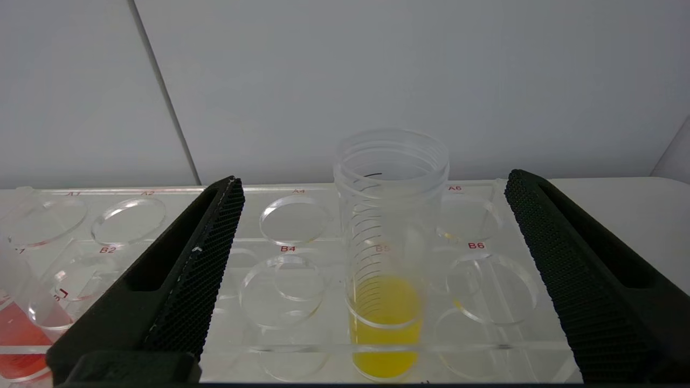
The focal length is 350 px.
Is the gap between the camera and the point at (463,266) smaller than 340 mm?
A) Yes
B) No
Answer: A
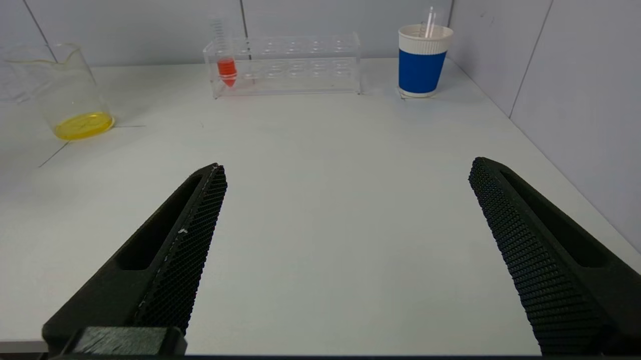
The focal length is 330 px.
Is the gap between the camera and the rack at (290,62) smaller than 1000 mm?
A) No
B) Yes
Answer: B
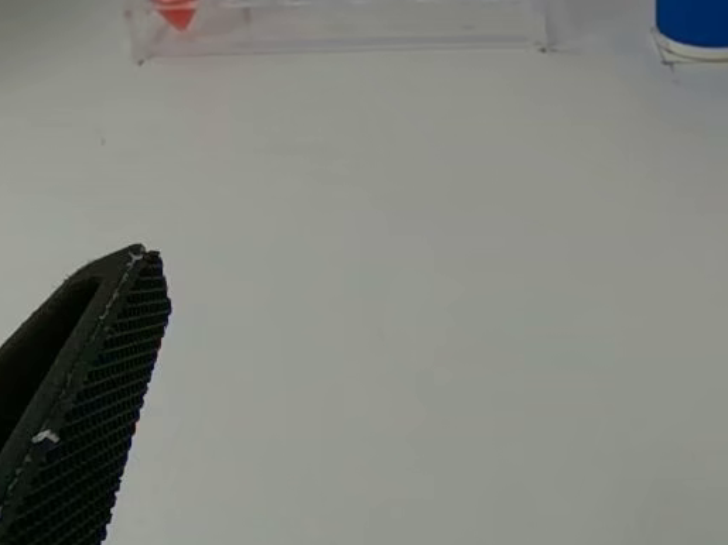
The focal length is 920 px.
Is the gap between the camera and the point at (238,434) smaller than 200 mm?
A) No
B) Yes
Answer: A
